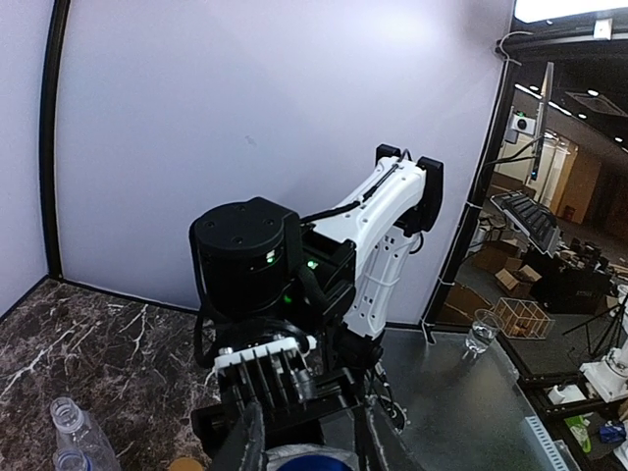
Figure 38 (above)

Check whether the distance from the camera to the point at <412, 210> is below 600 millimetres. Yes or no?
Yes.
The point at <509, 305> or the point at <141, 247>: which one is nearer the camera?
The point at <141, 247>.
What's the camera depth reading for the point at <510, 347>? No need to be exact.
816 millimetres.
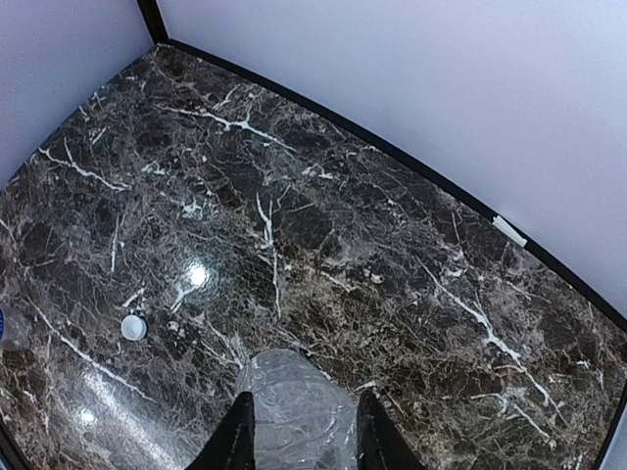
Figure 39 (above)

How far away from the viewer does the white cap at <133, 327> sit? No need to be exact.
369 millimetres.
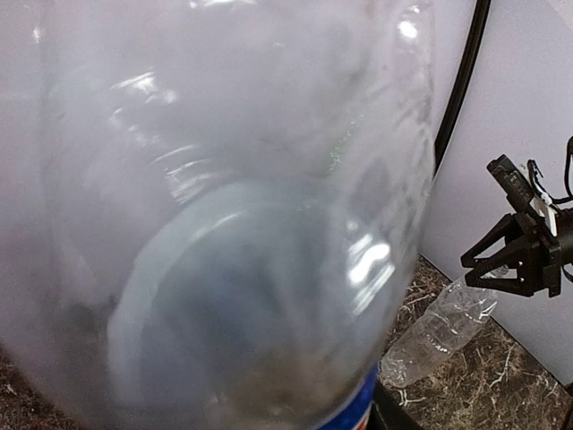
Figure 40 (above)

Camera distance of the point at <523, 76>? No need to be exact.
537 millimetres.
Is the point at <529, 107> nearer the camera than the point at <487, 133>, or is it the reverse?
The point at <529, 107>.
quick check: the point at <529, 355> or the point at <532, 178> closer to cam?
The point at <532, 178>.
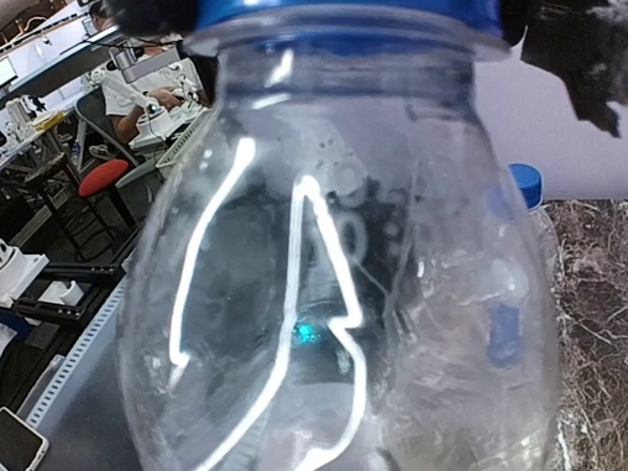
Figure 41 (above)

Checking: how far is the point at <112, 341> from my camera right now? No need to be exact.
597 millimetres.
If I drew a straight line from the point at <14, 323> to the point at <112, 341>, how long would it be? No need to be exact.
418 millimetres.
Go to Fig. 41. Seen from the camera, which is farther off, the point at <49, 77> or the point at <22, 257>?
The point at <22, 257>.
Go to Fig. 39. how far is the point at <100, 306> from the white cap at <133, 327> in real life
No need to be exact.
70 millimetres.
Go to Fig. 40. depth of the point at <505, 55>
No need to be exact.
564 millimetres.
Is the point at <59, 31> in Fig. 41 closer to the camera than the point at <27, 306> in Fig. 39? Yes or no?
No.
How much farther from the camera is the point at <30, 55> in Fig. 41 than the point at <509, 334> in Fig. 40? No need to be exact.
2064 millimetres.
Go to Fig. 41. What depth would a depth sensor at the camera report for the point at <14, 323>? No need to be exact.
789 millimetres.
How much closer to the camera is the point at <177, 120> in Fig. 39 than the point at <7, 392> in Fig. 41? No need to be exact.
130 millimetres.
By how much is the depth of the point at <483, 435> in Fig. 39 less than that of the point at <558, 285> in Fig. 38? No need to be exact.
2386 millimetres.
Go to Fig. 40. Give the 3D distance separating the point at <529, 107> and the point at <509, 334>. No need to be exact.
604 millimetres.
